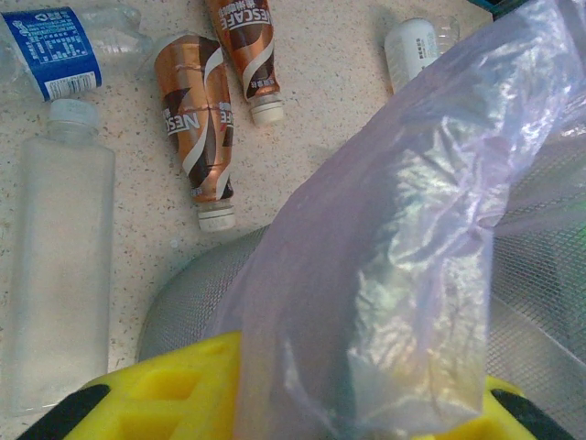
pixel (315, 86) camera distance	17 inches.
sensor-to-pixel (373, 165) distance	3 inches.
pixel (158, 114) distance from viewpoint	13 inches.
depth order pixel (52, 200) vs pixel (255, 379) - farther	Pixel (52, 200).
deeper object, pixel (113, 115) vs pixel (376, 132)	Pixel (113, 115).
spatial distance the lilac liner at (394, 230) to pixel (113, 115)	12 inches.
